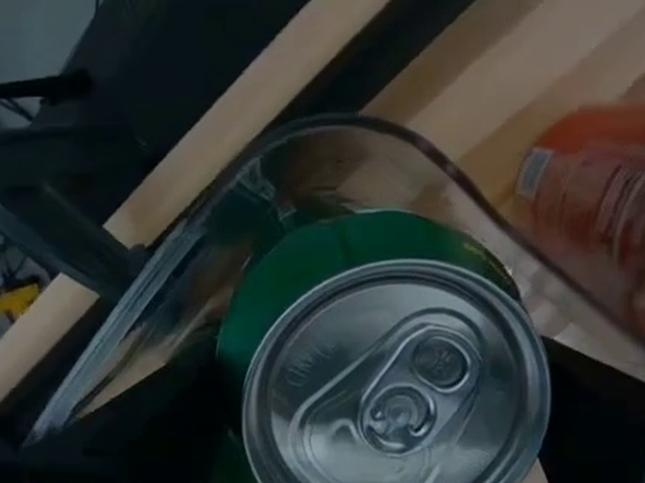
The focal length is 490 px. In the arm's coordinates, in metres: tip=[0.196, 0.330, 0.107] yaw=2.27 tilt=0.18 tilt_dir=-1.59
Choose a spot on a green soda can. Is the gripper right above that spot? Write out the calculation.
Green soda can: pixel (391, 397)
Going straight down, the gripper lands at: (360, 362)
Offset right in the picture ~ 0.007 m
Offset up in the picture ~ 0.003 m
Picture right, in the arm's axes = (cos(yaw), sin(yaw)) = (cos(2.27), sin(2.27)) = (-0.644, 0.765)
Picture up, in the arm's axes = (-sin(yaw), cos(yaw)) = (-0.765, -0.644)
Move = offset right * picture right + offset up * picture up = 0.007 * (-0.644, 0.765) + 0.003 * (-0.765, -0.644) = (-0.007, 0.003) m
Target = tip + move = (0.196, 0.330) + (-0.007, 0.003) = (0.189, 0.333) m
Length of the move = sqrt((-0.007)**2 + 0.003**2) = 0.008 m
Lined up (within 0.02 m)? 0.008 < 0.02, so yes
